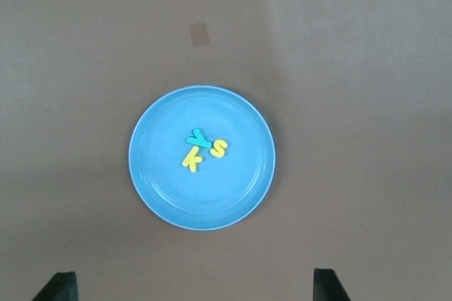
Tool tip moves 22 cm along its heading. Still short of the blue plate @ (213, 197) afterwards? Yes or no? -> Yes.
